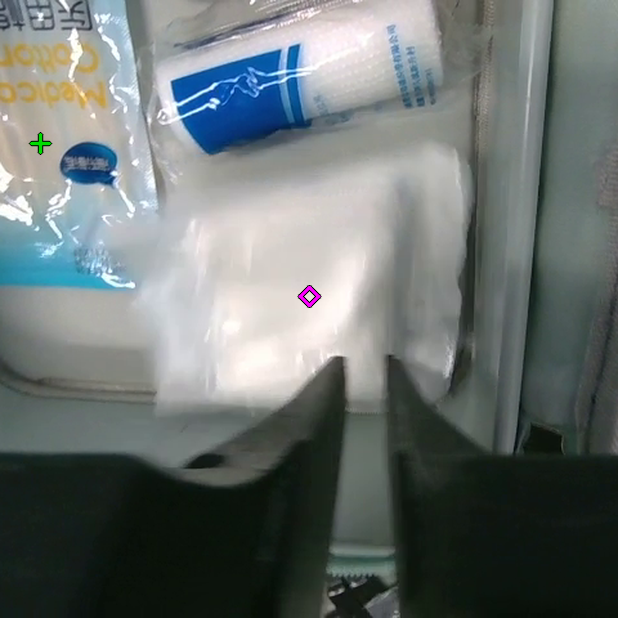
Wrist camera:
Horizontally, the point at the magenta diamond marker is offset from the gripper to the left.
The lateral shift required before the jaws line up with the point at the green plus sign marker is 11.5 centimeters left.
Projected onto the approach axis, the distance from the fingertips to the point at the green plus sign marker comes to 7.3 centimeters.
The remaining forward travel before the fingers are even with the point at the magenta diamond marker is 2.8 centimeters.
